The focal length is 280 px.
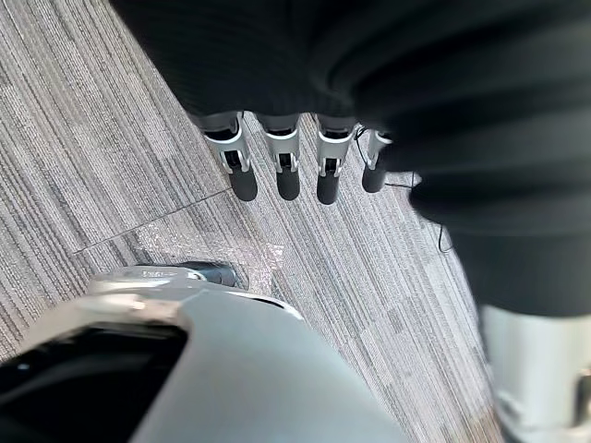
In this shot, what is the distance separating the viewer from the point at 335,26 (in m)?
0.05

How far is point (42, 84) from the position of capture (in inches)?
18.43

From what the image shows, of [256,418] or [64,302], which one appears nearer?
[256,418]

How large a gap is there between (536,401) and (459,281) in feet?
2.44

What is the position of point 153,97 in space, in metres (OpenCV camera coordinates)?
(-0.277, -0.246, 0.518)

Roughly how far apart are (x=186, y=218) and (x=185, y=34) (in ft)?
1.69

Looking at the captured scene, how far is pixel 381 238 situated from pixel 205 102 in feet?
2.00

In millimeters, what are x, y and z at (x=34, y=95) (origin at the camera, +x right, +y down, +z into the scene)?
(-452, -227, 465)

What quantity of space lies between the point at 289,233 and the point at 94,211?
35.4cm

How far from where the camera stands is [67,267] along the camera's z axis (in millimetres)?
481

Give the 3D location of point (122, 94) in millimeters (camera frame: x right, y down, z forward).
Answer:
(-326, -244, 504)

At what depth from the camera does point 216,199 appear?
550 mm

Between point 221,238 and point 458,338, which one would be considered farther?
point 458,338

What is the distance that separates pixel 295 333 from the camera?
0.13 meters

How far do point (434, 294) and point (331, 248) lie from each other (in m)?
0.30

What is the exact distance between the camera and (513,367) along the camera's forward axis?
68 mm

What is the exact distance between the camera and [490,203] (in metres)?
0.05

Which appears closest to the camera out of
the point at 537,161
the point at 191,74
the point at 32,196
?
the point at 537,161

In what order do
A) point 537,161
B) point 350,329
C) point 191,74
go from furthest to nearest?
point 350,329, point 191,74, point 537,161

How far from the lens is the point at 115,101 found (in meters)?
0.50

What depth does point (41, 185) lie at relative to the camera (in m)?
0.47

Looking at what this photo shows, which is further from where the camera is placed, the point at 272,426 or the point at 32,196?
the point at 32,196

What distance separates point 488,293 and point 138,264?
56.9 cm
